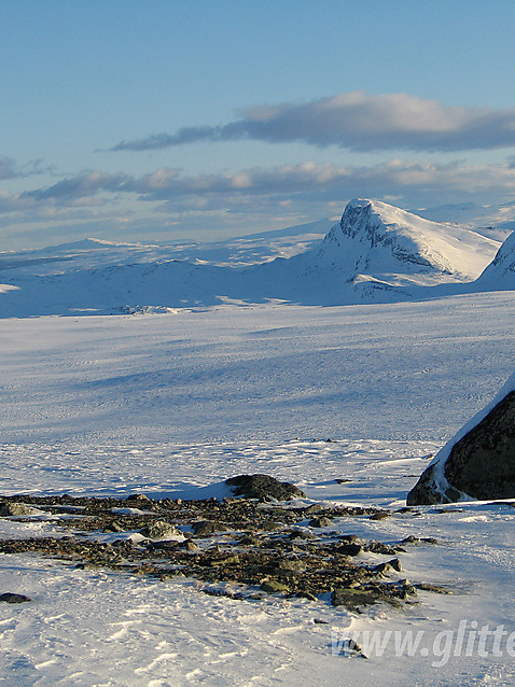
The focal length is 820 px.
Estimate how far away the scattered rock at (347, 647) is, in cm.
470.3
